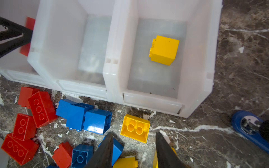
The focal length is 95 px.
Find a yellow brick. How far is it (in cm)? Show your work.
Position in the image: (135, 128)
Endpoints: (122, 124), (148, 132)
Span in the image = √((148 - 122)² + (132 - 124)²) = 27 px
True span ≈ 4.8 cm
Distance from the camera = focal length · true span / span in the image = 95 · 4.8 / 27 = 16.9 cm
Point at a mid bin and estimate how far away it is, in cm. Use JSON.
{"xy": [81, 87], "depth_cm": 16.3}
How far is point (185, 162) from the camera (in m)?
0.17
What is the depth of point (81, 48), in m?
0.21
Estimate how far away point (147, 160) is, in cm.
18.2
